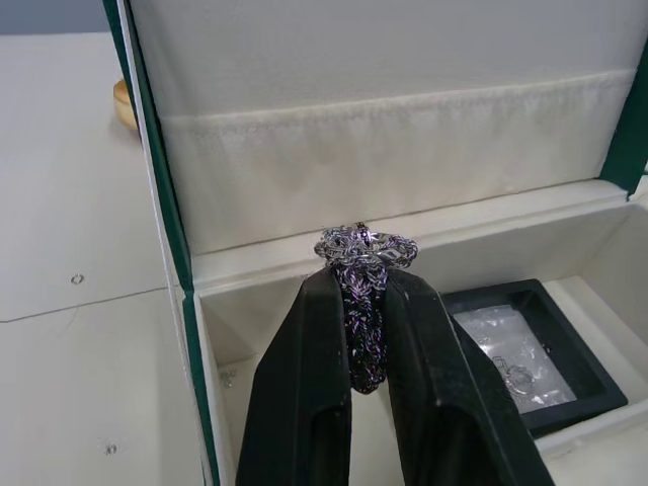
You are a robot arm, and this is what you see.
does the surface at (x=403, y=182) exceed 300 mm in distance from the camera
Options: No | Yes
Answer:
No
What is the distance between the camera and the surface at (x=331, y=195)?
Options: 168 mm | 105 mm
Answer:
168 mm
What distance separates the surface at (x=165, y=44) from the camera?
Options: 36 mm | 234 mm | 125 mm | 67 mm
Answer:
125 mm
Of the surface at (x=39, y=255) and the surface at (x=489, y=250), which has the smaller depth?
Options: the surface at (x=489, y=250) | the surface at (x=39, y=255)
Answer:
the surface at (x=489, y=250)
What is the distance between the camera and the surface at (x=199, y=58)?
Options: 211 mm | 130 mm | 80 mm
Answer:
130 mm
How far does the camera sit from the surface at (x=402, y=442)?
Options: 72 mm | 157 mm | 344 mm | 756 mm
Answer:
72 mm
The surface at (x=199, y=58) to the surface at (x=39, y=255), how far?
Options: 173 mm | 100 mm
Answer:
173 mm
